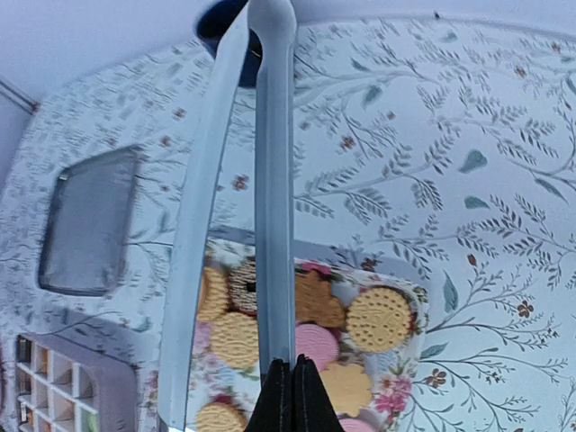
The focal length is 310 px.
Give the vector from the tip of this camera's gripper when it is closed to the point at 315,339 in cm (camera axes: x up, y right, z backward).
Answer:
(-4.2, 1.9, -12.4)

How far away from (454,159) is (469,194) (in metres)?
0.035

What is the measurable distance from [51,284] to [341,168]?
16.05 inches

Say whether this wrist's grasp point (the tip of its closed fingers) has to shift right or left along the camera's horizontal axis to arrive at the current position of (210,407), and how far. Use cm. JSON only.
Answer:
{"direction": "left", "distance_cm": 6.7}

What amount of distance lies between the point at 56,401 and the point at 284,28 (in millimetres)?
392

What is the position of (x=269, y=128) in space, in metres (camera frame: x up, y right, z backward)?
(0.025, -0.006, -0.086)

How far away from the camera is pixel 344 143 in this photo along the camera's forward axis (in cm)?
27.5

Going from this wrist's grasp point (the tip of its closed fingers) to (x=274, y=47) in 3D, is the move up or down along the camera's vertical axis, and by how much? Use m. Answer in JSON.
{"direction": "up", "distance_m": 0.105}

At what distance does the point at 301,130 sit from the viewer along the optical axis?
11.52 inches

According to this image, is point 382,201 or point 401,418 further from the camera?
point 382,201

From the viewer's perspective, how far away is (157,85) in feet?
1.276

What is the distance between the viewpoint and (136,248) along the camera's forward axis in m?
0.305

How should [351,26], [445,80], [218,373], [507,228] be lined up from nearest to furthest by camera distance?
[507,228] < [218,373] < [445,80] < [351,26]

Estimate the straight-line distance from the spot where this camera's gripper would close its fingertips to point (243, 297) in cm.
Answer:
14.7

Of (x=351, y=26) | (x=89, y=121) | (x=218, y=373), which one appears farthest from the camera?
(x=89, y=121)

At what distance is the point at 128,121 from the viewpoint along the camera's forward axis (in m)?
0.382

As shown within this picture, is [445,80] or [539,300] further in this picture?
[445,80]

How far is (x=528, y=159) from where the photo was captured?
219 mm

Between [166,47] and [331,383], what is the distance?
509 millimetres

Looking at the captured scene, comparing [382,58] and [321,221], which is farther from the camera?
[382,58]

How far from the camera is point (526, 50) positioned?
9.84 inches

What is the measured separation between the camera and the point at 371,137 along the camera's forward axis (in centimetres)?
27.0

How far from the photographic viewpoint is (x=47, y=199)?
15.57 inches

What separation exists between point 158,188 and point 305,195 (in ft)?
0.553

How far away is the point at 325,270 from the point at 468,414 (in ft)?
0.550

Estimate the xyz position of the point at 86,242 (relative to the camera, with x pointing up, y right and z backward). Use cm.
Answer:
(-3.6, -25.5, -32.9)

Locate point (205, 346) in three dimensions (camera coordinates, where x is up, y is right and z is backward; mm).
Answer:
(-116, -73, -247)
